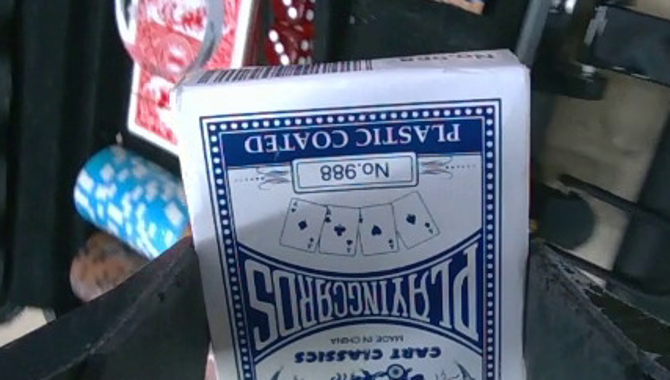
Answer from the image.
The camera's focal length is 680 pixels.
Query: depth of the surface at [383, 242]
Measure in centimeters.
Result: Estimated at 13.0 cm.
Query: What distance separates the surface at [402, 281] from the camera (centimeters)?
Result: Roughly 13.3 cm from the viewpoint.
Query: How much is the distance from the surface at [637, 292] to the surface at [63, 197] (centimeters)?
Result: The distance is about 26.2 cm.
